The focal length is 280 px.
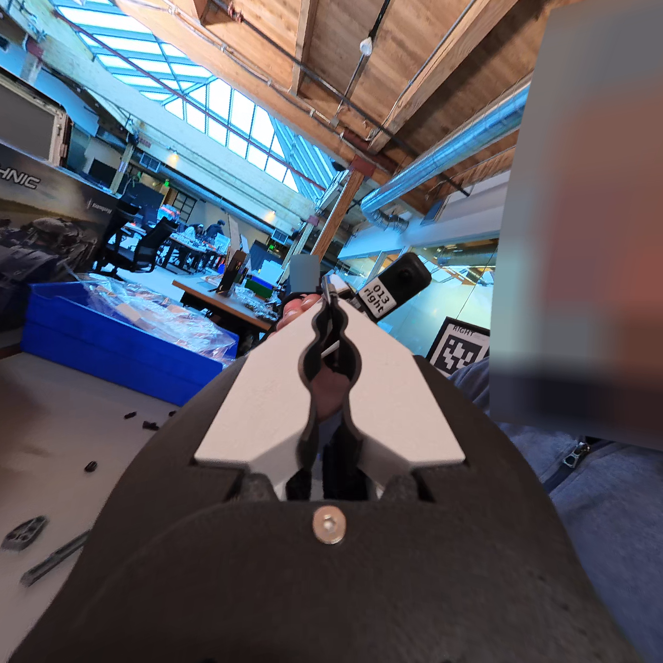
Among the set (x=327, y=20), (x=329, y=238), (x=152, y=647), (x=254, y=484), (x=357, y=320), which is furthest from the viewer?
(x=329, y=238)

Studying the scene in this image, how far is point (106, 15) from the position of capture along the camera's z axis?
4.225 meters

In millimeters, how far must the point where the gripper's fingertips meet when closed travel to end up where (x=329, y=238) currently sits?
4223

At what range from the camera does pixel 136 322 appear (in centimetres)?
44.7

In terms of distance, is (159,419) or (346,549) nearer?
(346,549)

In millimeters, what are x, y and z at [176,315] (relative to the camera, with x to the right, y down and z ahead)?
(-309, -33, 553)

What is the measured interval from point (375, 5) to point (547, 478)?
3670 mm

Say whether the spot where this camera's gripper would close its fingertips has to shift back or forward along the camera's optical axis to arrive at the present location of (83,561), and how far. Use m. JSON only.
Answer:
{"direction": "back", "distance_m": 0.104}

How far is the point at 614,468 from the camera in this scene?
0.854 feet

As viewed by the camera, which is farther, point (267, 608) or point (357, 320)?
point (357, 320)

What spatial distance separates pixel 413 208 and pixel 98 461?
471.0 centimetres

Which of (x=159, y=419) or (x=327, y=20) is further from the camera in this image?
(x=327, y=20)

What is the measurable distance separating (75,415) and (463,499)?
0.460m

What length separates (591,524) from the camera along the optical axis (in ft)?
0.811

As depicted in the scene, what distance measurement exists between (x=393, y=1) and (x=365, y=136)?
162.3 centimetres

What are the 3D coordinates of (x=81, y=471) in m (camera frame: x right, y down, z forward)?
(-0.259, 0.145, 0.288)

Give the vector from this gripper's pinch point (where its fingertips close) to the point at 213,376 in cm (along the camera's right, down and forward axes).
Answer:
(-19.5, 8.9, 30.8)

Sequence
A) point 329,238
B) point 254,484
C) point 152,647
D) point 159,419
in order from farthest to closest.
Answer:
point 329,238, point 159,419, point 254,484, point 152,647

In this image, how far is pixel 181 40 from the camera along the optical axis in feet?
10.871

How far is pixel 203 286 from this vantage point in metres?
1.813

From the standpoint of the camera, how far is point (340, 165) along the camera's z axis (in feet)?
14.015

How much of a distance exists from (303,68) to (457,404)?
4.403m

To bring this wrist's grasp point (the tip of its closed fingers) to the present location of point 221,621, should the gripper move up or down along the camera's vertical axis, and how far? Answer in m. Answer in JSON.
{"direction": "down", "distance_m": 0.056}

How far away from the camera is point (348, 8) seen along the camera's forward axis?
2.542m

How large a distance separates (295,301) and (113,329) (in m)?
0.336

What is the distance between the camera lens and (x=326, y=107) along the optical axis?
12.203 ft

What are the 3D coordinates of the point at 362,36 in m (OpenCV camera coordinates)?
(0.307, -2.898, 2.735)
